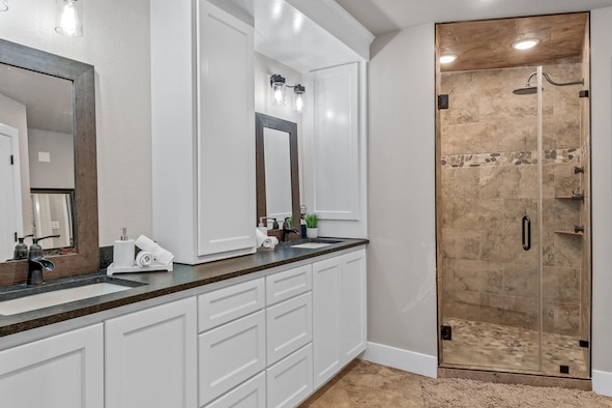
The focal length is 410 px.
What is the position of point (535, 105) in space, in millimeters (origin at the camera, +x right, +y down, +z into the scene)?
(1858, -799, 3275)

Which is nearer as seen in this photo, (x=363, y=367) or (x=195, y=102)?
(x=195, y=102)

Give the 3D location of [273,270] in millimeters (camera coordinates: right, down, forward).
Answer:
(-166, 347, 2151)

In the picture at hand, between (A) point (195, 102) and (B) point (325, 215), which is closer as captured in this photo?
(A) point (195, 102)

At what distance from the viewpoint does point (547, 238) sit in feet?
11.8

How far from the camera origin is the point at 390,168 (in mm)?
3121

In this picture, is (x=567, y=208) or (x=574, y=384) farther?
(x=567, y=208)

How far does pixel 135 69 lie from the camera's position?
2.14 metres

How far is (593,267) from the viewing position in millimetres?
2686

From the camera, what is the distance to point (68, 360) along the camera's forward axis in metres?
1.29

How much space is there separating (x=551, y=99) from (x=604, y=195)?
1.09m

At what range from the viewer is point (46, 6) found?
179cm

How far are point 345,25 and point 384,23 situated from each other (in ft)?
1.10

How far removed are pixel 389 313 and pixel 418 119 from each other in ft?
4.83

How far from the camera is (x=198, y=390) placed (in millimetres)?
1722

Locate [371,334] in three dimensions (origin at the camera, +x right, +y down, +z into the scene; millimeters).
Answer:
(510, 1022, 3215)

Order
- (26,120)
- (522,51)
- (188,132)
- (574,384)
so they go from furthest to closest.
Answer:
(522,51) > (574,384) > (188,132) > (26,120)

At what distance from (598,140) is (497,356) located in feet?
5.63

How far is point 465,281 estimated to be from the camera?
159 inches

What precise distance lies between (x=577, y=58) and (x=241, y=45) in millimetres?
2858

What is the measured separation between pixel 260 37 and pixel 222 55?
64 centimetres

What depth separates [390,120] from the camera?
3117mm

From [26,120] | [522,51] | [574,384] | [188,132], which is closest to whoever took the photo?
[26,120]
